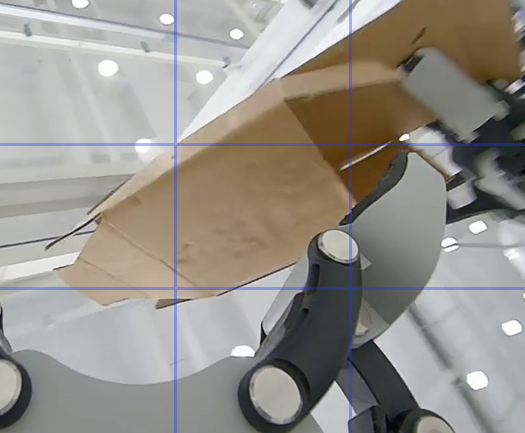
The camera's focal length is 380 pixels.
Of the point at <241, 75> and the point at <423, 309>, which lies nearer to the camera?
The point at <241, 75>.

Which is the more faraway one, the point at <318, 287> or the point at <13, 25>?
The point at <13, 25>.

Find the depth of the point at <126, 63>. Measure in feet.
Roughly 13.4 ft.

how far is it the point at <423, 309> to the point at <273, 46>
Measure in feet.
Roughly 11.4 ft.

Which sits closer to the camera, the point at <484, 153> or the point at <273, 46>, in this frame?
The point at <484, 153>.

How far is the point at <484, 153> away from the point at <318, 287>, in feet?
Roughly 0.6 ft.

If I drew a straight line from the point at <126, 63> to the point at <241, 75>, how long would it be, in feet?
Roughly 4.7 ft.

